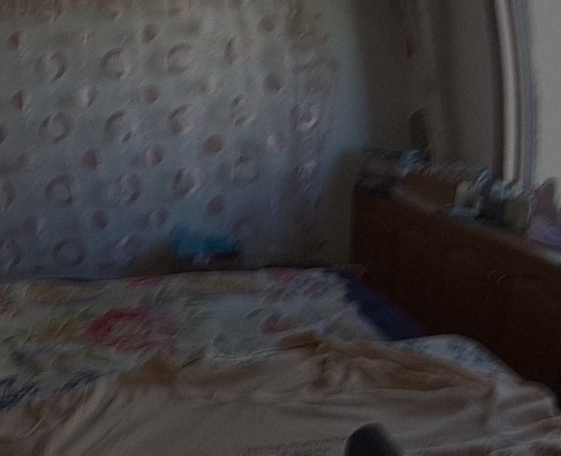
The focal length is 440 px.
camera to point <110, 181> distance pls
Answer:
197cm
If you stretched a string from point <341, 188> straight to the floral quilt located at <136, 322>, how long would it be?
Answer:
153cm
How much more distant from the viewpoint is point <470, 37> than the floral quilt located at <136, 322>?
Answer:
79cm
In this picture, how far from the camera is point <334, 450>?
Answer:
36cm
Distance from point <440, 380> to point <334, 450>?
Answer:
17cm
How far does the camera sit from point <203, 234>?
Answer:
219cm
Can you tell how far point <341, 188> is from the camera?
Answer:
242cm
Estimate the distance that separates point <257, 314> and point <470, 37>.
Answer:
179cm
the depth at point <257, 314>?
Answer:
130cm
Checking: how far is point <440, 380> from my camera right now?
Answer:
46cm
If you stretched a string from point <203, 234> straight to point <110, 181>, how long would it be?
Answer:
53cm
